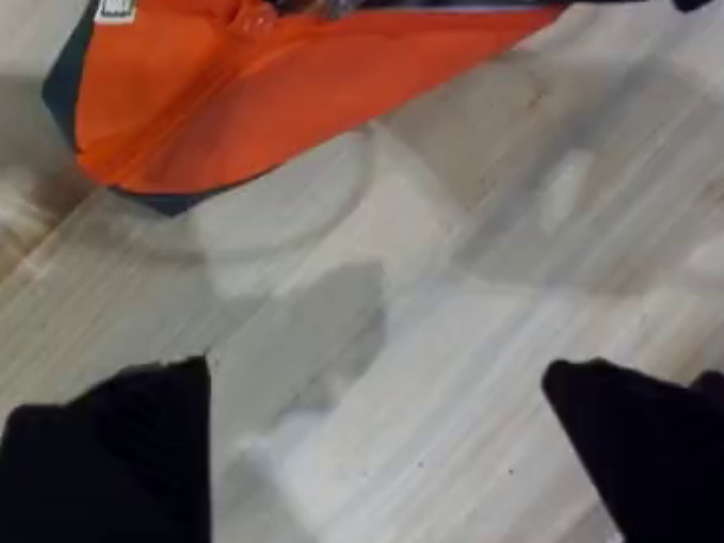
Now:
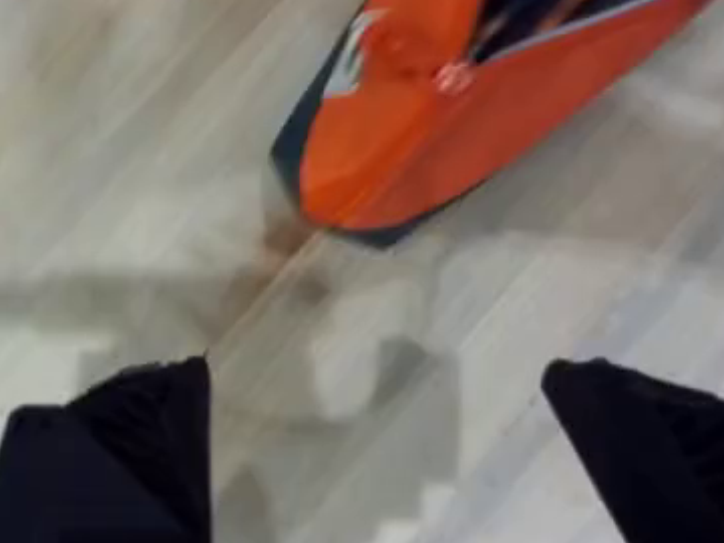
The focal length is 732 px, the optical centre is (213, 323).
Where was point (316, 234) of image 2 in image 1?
[96, 191]
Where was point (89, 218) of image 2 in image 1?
out of view
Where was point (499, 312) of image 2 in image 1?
[289, 289]
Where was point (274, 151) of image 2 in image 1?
[48, 87]
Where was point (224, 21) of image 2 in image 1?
out of view
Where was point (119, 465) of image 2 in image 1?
on the gripper
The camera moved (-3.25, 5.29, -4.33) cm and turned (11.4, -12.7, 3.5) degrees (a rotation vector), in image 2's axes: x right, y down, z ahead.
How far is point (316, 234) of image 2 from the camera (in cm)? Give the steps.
Match in image 1: (96, 191)
Lens distortion: small
Corrected for the turn = (96, 191) rotated by (-11.4, 12.7, -3.5) degrees = (257, 341)
Parallax in y = 341 - 234 = 107 px
Pixels from centre = 341 - 323 = 18 px
Depth = (focal length · move down - pixels from centre · move ahead) / parallax = (732 · 5.29 - 18 · (-4.33)) / 107 = (3872.28 - (-77.94)) / 107 = 3950.22 / 107 = 36.9 cm
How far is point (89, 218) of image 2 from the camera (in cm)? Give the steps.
Match in image 1: out of view, so can't triangulate
Estimated depth ≈ 36.2 cm
